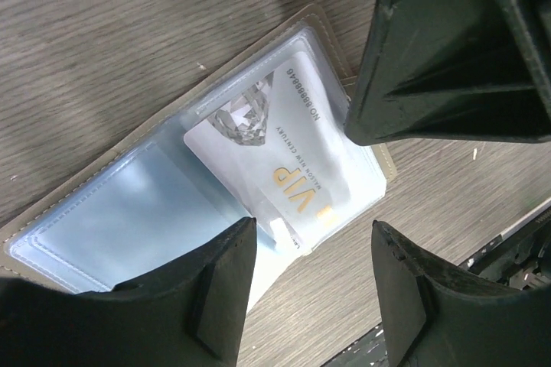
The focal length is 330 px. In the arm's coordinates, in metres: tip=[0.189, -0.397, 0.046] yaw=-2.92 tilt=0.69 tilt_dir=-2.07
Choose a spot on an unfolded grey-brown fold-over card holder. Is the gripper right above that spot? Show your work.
Unfolded grey-brown fold-over card holder: at (109, 222)
Spot straight below the gripper: (298, 212)
Offset right in the picture ≈ -0.078 m
Offset up in the picture ≈ 0.012 m, after correcting for the viewing angle (in raw pixels, the point is below the landing spot)
Picture right, in the arm's axes = (cos(yaw), sin(yaw)) = (cos(-2.92), sin(-2.92)) = (-0.976, -0.220)
Picture up, in the arm's axes = (-sin(yaw), cos(yaw)) = (0.220, -0.976)
Move = offset right * picture right + offset up * picture up = -0.078 * (-0.976, -0.220) + 0.012 * (0.220, -0.976) = (0.079, 0.005) m
New position = tip + move = (0.189, -0.397) + (0.079, 0.005) = (0.268, -0.392) m
Distance to move = sqrt(0.079^2 + 0.005^2) = 0.079 m
Lined up (within 0.02 m)? 0.079 >= 0.02, so no
